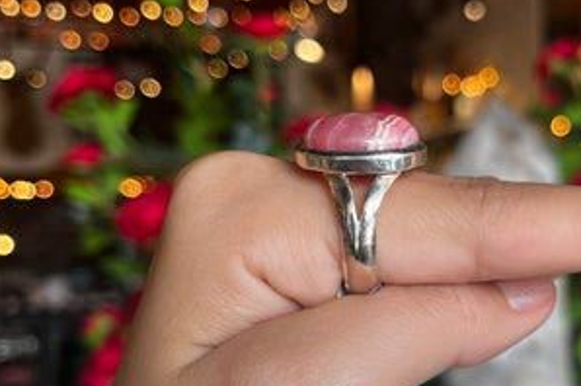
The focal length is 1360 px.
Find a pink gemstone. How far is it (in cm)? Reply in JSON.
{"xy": [361, 133], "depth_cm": 21.2}
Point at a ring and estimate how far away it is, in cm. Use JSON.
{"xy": [367, 160], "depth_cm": 21.0}
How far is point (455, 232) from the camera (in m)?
0.215
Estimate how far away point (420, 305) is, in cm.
21.1
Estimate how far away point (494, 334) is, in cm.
21.4
